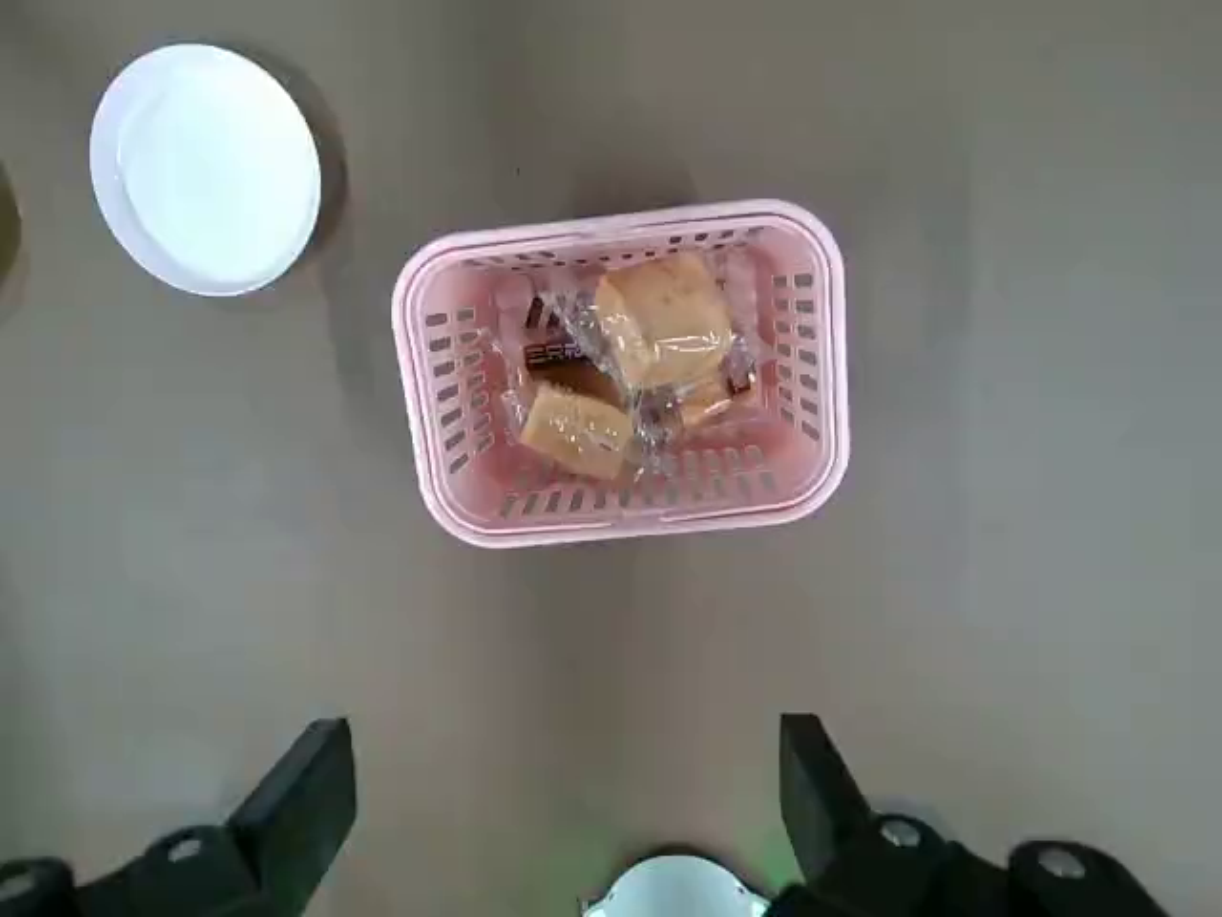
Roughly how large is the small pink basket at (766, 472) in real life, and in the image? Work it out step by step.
True size ~ 27.3 cm
Edges: (404, 398), (845, 354)
Apparent size = sqrt((845 - 404)**2 + (398 - 354)**2) = 443 px
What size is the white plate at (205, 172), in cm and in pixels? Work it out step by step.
True size ~ 18.6 cm
Edges: (205, 46), (205, 295)
Apparent size = 295 - 46 = 249 px
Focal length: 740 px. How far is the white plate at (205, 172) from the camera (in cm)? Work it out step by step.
Depth = focal length * true size / apparent size = 740 * 18.6 / 249 = 55.3 cm
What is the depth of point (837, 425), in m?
0.460
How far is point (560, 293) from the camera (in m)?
0.591
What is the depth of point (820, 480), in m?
0.461
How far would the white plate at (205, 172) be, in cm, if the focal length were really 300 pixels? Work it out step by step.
Depth = focal length * true size / apparent size = 300 * 18.6 / 249 = 22.4 cm
